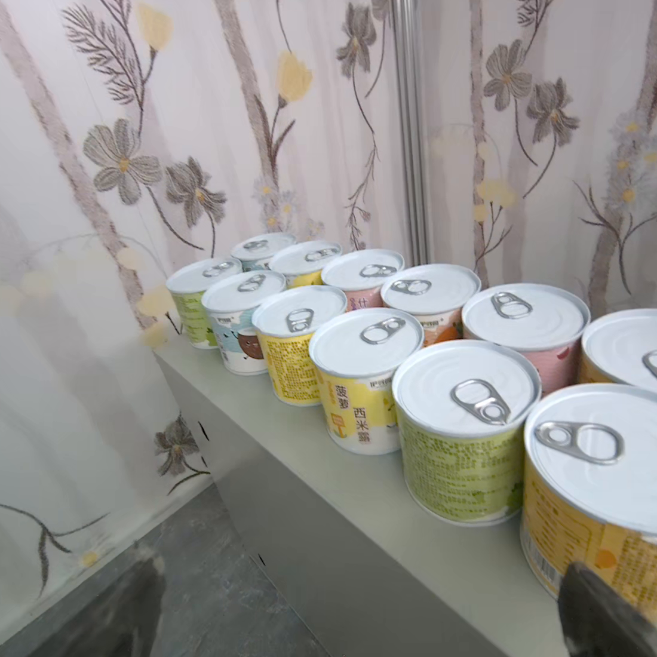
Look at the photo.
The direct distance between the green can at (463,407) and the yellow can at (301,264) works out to 241 millimetres.
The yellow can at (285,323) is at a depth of 296 millimetres.
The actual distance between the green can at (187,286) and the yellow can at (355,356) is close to 221 millimetres.
